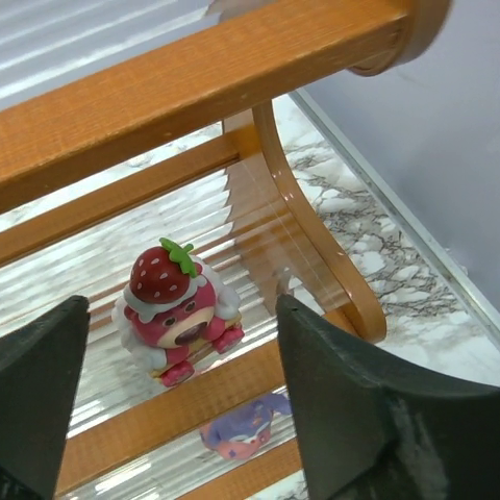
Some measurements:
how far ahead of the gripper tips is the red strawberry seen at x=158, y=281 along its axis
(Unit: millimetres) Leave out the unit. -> 5
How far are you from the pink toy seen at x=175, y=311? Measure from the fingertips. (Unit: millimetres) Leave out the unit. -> 9
